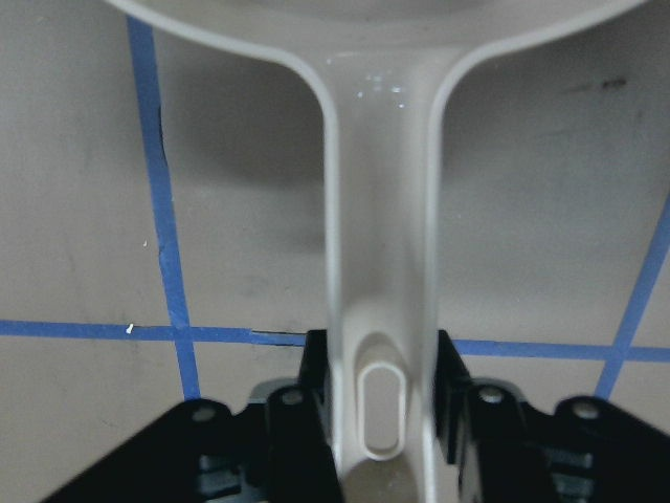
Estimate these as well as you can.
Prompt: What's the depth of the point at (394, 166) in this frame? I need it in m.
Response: ~0.177 m

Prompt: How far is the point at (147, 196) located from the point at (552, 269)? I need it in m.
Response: ~0.198 m

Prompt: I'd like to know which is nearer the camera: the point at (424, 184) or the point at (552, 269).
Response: the point at (424, 184)

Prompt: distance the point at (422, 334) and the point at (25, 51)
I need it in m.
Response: ~0.197 m

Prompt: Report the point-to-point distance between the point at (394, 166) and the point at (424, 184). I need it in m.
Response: ~0.013 m

